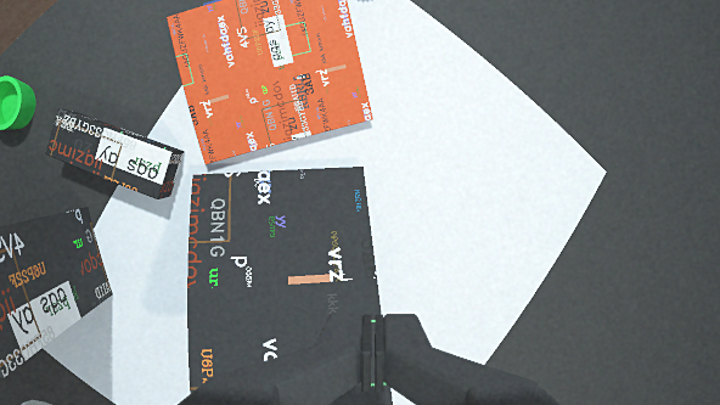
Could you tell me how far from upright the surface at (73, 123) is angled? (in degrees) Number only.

89

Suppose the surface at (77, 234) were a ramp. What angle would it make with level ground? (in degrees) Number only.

90

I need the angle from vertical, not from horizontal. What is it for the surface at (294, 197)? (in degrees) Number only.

61

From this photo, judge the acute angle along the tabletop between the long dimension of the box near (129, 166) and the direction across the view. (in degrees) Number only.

19

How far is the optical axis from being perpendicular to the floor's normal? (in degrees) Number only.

80

